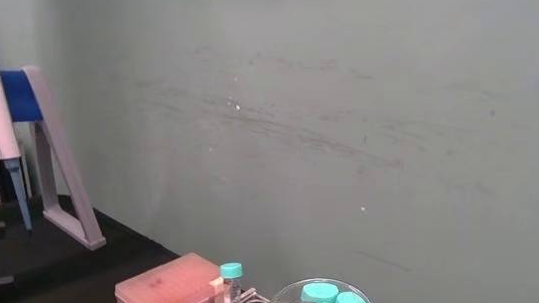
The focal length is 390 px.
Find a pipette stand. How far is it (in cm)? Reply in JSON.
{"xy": [29, 100], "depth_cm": 53.6}
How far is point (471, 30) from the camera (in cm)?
55.3
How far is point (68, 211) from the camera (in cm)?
77.1
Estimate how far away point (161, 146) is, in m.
1.054
